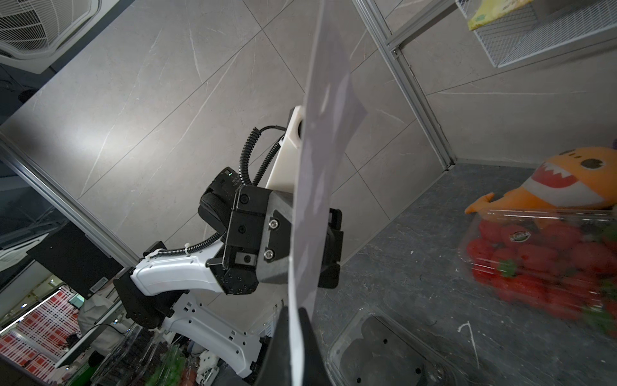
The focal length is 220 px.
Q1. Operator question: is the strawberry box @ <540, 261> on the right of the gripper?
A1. yep

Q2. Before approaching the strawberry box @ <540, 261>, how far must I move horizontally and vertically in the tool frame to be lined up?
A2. right by 0.355 metres; down by 0.135 metres

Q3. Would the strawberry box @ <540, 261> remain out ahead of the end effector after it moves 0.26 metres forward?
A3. nope

